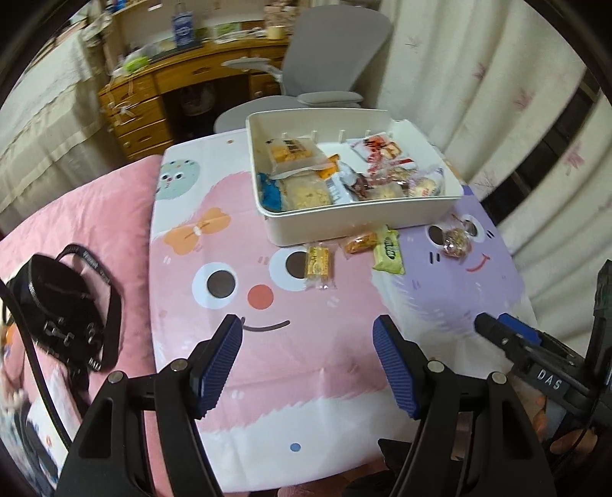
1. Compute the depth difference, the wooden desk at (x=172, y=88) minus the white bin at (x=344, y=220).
Roughly 52cm.
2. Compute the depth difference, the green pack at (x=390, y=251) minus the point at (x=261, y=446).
Roughly 11cm.
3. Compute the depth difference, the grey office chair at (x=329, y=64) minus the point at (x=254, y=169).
Roughly 36cm.
